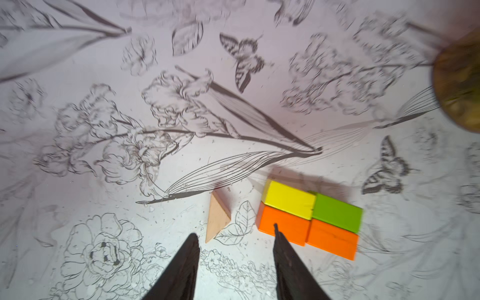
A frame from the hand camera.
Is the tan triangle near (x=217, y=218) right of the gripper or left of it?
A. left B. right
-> A.
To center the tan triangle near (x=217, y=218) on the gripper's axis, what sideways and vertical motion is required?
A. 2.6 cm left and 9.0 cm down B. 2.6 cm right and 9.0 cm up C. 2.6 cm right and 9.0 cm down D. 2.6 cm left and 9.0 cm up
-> A.
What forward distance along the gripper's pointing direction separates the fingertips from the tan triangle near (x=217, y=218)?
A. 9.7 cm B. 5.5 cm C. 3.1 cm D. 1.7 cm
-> A.
